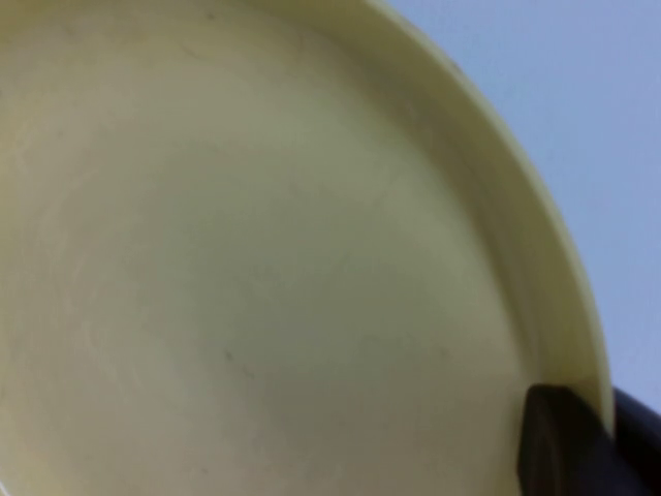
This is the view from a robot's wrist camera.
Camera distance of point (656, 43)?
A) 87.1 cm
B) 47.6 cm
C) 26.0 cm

C

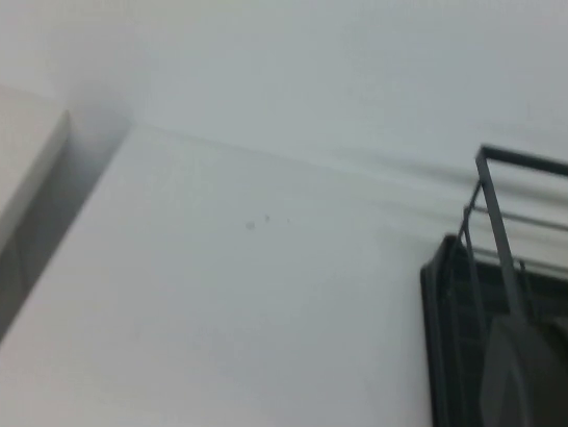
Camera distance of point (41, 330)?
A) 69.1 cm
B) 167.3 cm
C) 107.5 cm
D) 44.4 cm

D

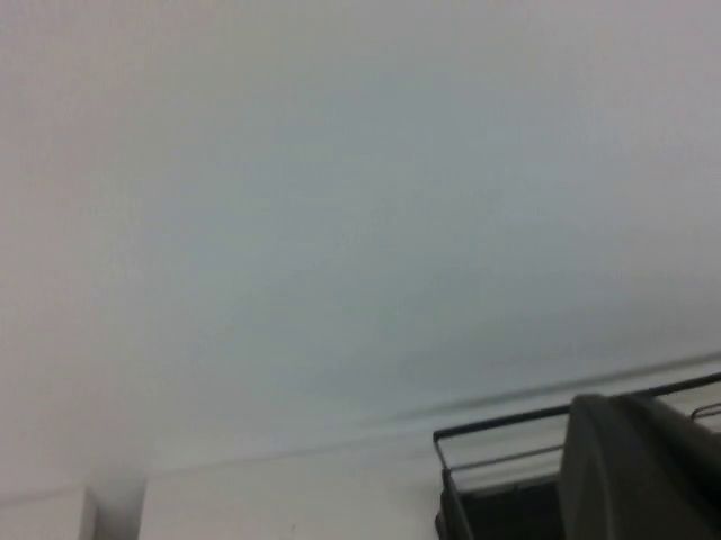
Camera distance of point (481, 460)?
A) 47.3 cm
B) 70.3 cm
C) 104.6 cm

B

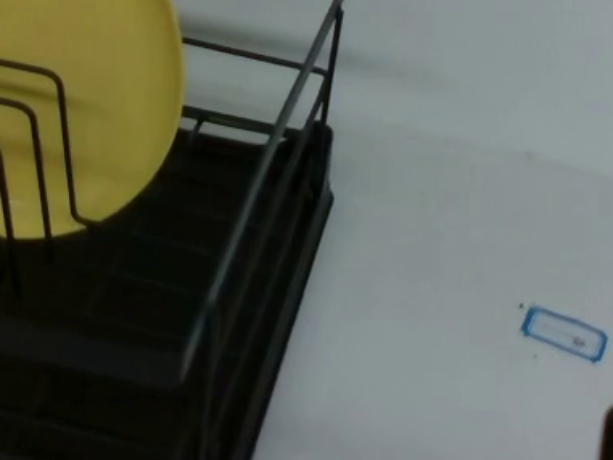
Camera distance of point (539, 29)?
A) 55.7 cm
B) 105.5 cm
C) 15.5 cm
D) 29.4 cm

A

